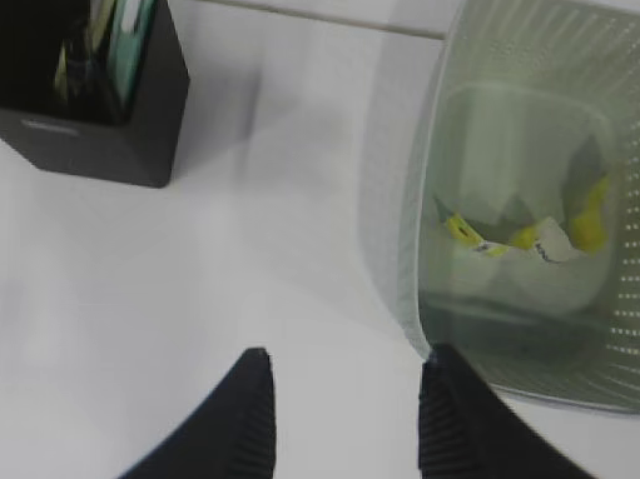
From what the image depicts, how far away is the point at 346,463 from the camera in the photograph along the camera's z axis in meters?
0.336

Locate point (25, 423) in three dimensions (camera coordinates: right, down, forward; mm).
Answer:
(-152, 95, 329)

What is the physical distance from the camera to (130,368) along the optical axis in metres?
0.337

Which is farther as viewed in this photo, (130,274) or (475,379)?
(130,274)

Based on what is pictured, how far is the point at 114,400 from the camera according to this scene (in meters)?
0.334

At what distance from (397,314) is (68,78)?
0.211m

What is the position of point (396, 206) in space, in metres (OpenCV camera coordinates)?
(0.046, -0.019, 0.364)

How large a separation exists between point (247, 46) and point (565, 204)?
0.704 ft

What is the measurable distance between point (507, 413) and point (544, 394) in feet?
0.664

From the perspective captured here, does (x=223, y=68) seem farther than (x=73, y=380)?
Yes

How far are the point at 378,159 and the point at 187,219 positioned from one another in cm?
11.8

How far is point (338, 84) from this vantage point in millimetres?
374

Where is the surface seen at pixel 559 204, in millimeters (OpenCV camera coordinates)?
(145, -21, 366)

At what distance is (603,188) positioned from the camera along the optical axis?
1.201ft

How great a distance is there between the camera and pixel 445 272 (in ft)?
1.162

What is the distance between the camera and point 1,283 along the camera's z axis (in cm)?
34.1

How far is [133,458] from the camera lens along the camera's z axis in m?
0.330

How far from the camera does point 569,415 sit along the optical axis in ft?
1.145

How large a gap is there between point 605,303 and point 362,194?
0.156m

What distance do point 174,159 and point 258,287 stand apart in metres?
0.089

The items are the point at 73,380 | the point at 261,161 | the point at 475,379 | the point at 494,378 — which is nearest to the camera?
the point at 475,379

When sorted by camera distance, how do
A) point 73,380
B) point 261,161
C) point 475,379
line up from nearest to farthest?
point 475,379 < point 73,380 < point 261,161

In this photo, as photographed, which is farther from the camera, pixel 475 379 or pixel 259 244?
pixel 259 244
